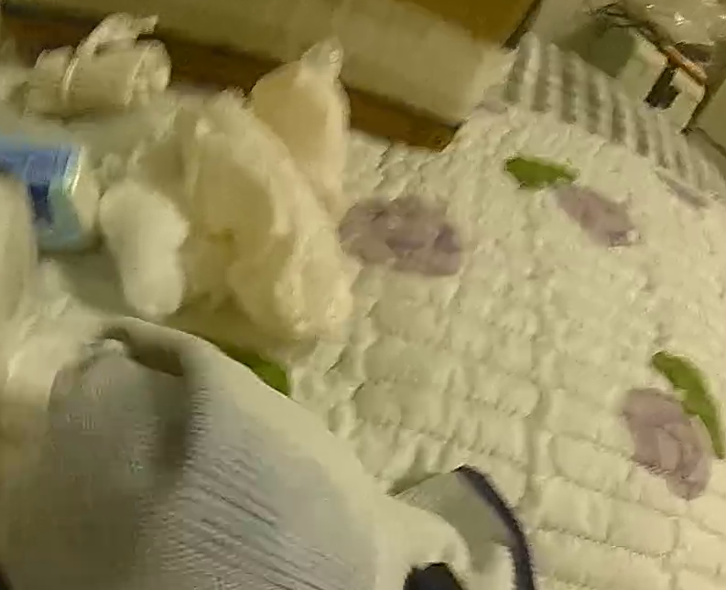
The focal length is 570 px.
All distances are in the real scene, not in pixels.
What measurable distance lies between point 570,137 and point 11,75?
0.283m

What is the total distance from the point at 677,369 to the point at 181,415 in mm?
197

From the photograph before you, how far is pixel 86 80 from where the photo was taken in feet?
0.600

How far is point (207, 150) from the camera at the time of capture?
0.145m

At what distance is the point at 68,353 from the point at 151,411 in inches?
2.86

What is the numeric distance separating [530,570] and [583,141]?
0.247m

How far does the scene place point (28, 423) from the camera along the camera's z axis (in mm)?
117

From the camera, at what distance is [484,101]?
30.4 centimetres

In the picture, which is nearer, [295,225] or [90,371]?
[90,371]

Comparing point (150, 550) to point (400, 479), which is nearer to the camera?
point (150, 550)

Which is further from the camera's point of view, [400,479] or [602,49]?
[602,49]

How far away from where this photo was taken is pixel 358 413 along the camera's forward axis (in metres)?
0.148

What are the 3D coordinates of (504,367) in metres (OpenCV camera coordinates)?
(0.044, 0.020, 0.170)

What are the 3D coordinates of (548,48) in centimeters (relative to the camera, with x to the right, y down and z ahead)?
(15.2, -19.5, 39.5)

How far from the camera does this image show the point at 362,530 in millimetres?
89

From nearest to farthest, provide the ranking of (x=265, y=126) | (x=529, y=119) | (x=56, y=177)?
(x=56, y=177), (x=265, y=126), (x=529, y=119)

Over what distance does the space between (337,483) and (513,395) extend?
9.0 centimetres

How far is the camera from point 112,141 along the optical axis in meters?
0.187

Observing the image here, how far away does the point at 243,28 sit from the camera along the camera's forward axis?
200 millimetres

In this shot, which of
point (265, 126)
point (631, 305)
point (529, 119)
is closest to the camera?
point (265, 126)

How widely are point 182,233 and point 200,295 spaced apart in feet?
0.059

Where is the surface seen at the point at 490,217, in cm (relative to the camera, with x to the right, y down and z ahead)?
(5.0, -3.1, 21.7)

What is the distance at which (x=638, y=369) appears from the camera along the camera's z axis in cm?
19.1
